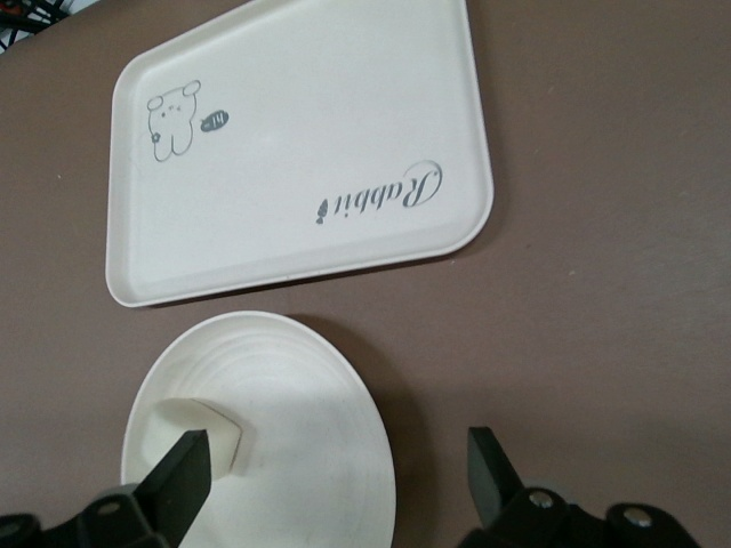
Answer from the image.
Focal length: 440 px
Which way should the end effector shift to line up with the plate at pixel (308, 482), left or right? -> left
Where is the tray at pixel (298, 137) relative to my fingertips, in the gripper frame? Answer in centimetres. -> 3.7 left / 13.9 up / 16.3 forward
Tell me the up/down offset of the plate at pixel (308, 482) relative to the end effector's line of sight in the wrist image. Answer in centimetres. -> 7.7 down
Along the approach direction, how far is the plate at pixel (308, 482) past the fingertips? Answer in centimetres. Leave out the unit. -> 9.4
